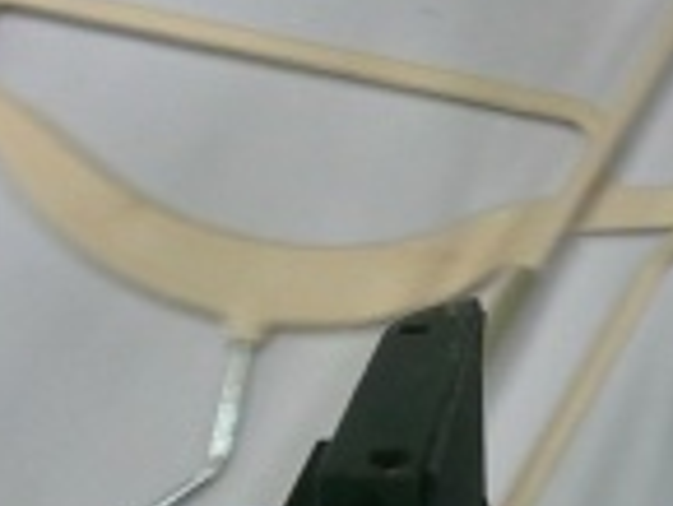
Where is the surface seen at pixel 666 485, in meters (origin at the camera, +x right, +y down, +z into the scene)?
(0.076, 0.054, 0.222)

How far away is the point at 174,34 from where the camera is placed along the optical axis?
0.832 feet

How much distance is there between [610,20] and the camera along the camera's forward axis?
0.857ft

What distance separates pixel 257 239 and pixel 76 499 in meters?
0.066

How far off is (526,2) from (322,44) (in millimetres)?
54

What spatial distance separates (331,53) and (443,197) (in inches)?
1.74

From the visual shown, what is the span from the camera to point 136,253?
0.235m

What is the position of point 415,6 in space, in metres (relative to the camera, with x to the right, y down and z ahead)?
(0.021, -0.062, 0.260)

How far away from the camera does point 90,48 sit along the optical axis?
0.831 ft

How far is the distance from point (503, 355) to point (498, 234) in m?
0.029

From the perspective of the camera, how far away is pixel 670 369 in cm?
23.1

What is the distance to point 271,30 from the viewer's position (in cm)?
25.6

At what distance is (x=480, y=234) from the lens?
0.239 m

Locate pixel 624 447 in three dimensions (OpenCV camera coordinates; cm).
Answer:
(6.6, 4.5, 22.4)

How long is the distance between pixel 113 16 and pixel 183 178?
1.69 inches

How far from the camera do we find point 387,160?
0.808ft

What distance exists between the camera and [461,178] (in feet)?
0.804

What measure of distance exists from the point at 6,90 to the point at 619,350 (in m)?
0.151
